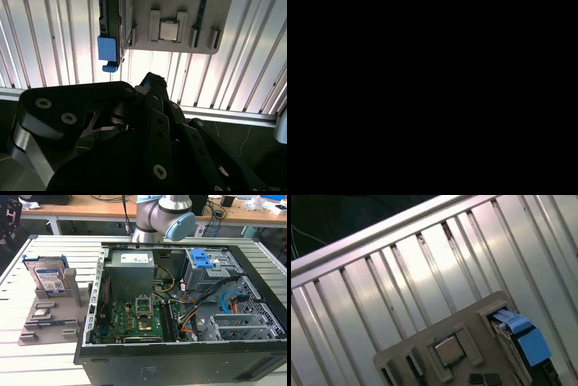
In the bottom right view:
- In the real world, how wide is the chip at (450,351)?
- Around 3.1cm
- Distance between the chip at (450,351) and the disk at (526,341) please
- Around 16.2cm
- Which one is deeper in the image, the disk at (526,341) or the chip at (450,351)?
- The chip
